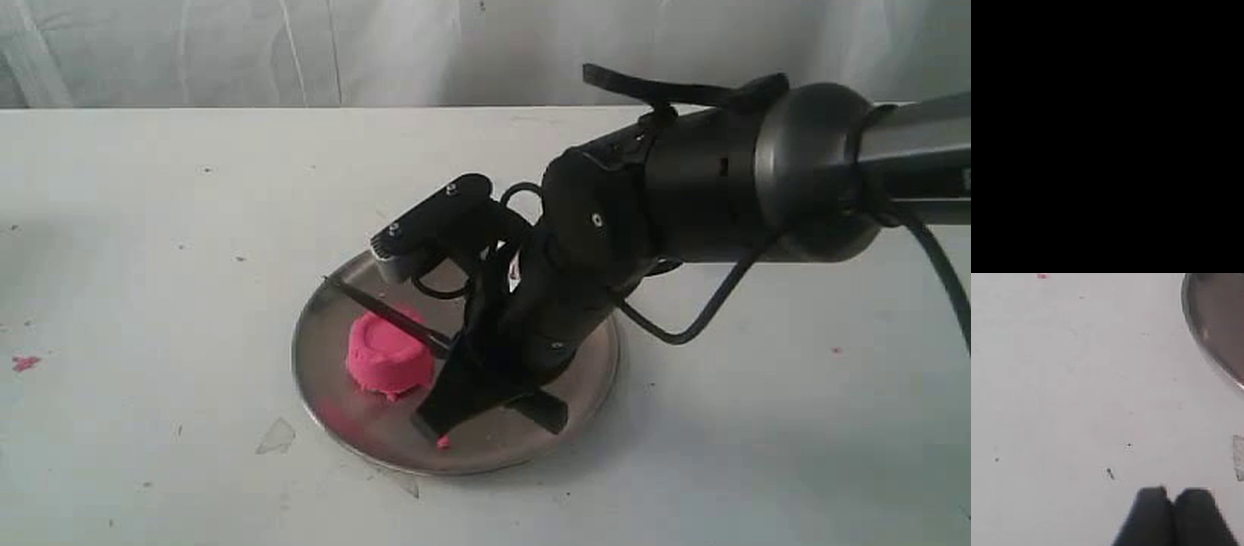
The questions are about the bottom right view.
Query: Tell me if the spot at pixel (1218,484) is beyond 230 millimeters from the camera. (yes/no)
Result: Yes.
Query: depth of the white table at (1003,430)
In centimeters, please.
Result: 35.6 centimeters.
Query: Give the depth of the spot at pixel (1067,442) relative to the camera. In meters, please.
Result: 0.350 meters.
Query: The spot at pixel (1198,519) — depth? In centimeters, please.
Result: 10.3 centimeters.
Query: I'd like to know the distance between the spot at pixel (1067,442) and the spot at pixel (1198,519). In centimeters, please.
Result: 25.0 centimeters.
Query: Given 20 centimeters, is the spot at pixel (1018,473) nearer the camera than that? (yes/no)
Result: No.
